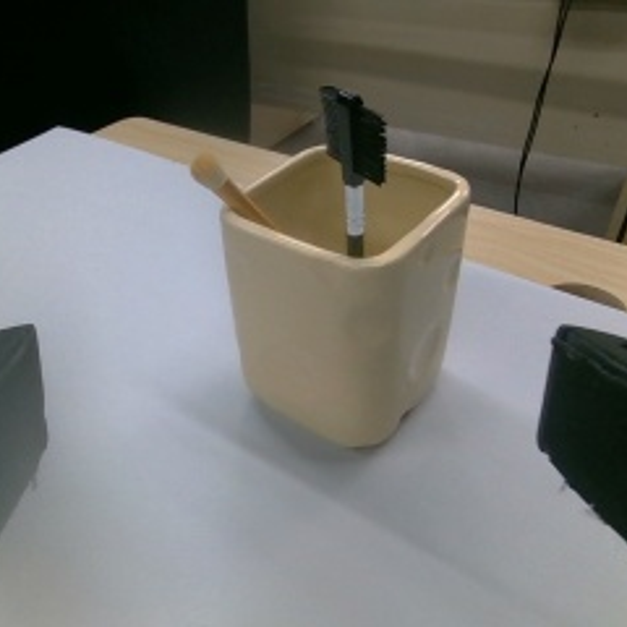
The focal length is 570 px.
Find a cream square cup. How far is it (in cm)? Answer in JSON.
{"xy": [343, 312], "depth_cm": 20.6}
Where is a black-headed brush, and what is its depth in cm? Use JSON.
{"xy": [351, 142], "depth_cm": 16.2}
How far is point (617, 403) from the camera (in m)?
0.076
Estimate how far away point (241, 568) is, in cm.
22.8
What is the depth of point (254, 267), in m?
0.226
